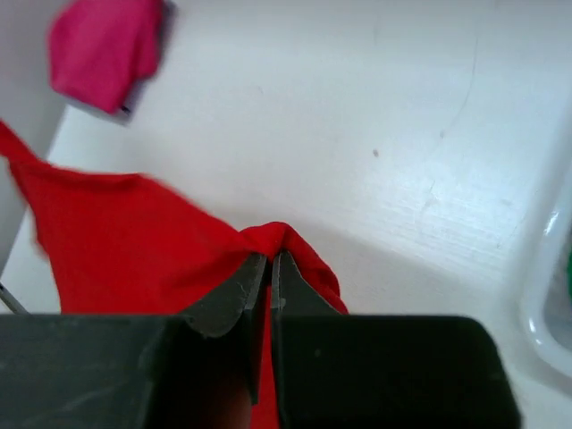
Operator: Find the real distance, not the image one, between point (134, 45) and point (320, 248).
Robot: about 18.2 inches
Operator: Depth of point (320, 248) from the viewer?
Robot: about 17.1 inches
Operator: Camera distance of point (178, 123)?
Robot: about 23.9 inches
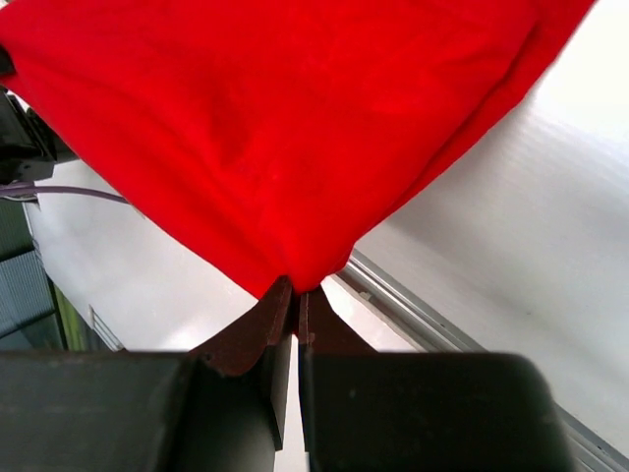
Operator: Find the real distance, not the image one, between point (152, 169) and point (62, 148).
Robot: about 11.6 inches
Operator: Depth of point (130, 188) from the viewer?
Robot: about 8.1 inches
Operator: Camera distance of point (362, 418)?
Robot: about 1.2 inches
